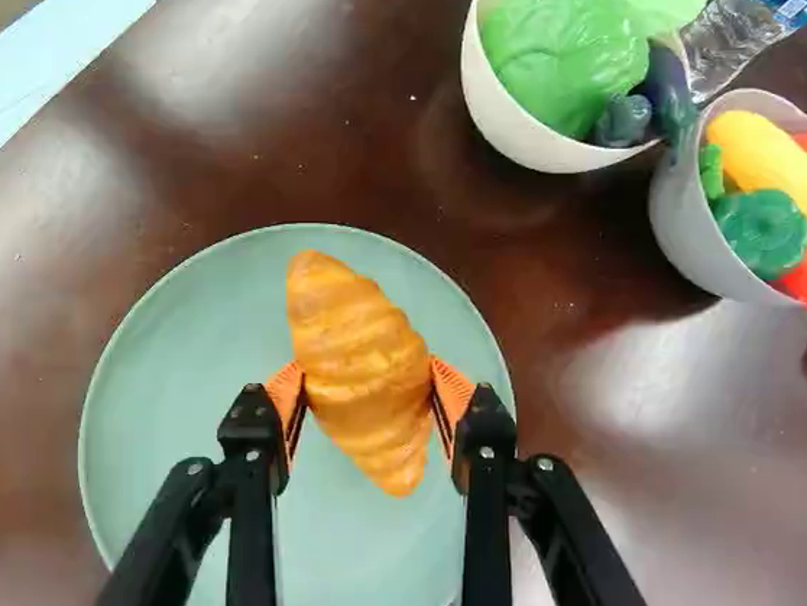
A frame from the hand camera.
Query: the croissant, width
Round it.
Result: About 6 cm.
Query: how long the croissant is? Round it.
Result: About 14 cm.
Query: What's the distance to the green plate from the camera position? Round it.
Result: About 21 cm.
